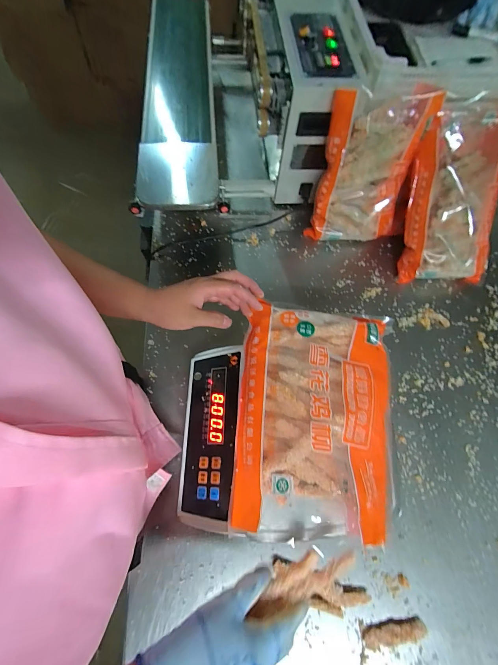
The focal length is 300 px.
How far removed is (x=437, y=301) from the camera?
699 mm

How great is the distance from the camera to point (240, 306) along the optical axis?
0.452 metres

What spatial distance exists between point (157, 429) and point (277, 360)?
0.802ft

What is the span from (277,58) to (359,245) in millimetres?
418

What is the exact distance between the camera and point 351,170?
0.601 meters

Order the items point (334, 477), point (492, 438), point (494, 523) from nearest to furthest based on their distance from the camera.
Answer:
point (334, 477), point (494, 523), point (492, 438)

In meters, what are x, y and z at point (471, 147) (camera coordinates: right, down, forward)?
(0.481, -0.400, 0.648)

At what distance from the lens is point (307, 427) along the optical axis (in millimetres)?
386

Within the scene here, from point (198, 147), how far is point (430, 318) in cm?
62.2

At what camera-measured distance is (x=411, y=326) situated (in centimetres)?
66.5

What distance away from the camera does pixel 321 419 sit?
14.82 inches

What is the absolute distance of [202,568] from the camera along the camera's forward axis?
0.469m

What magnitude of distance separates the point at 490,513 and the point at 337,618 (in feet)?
1.054

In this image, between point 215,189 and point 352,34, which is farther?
point 352,34

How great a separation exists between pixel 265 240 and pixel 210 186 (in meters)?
0.209

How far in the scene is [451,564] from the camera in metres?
0.494

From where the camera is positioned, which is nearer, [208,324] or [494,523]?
[208,324]

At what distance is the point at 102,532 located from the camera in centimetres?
19.6

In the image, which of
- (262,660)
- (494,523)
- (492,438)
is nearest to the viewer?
(262,660)

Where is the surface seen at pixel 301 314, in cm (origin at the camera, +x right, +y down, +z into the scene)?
(8.1, -2.8, 46.0)

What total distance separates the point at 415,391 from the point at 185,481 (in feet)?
1.540

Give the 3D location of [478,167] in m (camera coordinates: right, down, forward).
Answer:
(0.479, -0.344, 0.623)

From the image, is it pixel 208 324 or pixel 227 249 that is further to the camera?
pixel 227 249
